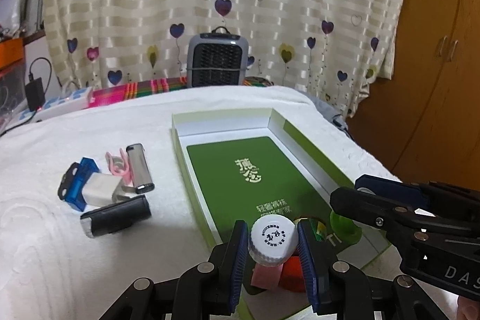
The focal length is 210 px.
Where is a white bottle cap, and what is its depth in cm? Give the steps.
Position in the image: (273, 236)
Opposite edges: (250, 234), (296, 246)
Size in the image = sqrt((296 - 250)^2 + (246 - 234)^2) = 48 px
True size ≈ 2.4 cm
Depth = focal length * true size / size in the image = 210 * 2.4 / 48 = 10.5 cm
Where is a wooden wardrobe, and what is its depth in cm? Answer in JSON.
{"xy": [409, 120], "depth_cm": 77.0}
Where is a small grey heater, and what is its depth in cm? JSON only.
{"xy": [217, 57], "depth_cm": 35.4}
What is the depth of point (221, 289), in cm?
6.7
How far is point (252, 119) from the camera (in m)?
0.300
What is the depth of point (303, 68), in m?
0.750
